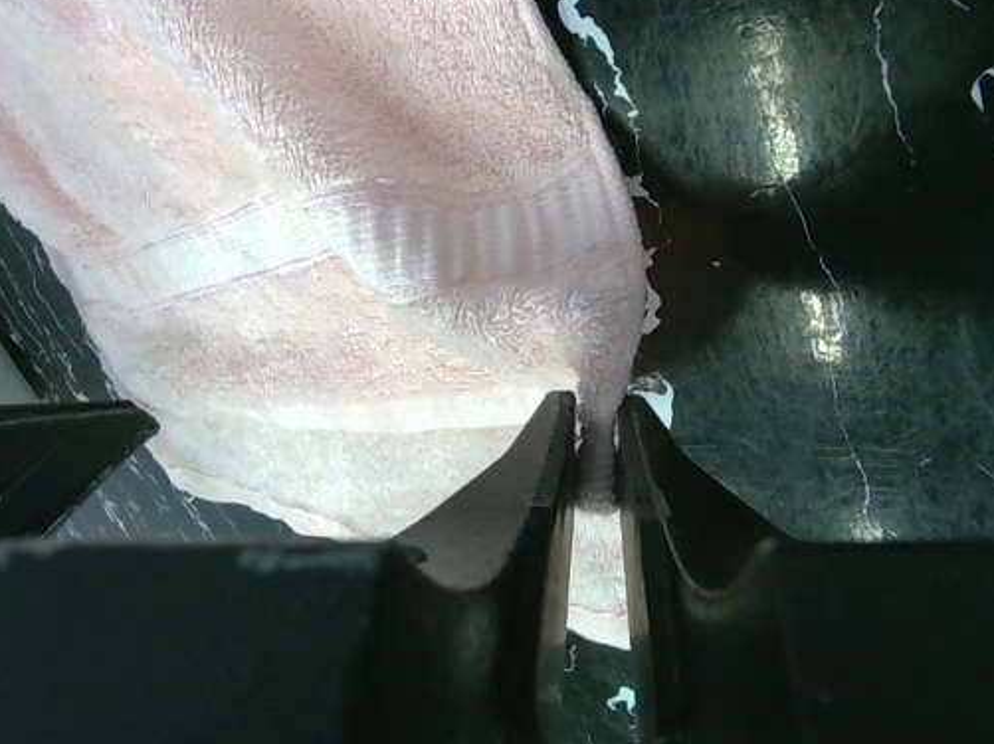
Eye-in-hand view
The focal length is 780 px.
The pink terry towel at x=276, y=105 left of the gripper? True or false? True
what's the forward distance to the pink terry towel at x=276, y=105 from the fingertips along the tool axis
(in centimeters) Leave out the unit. 8.2
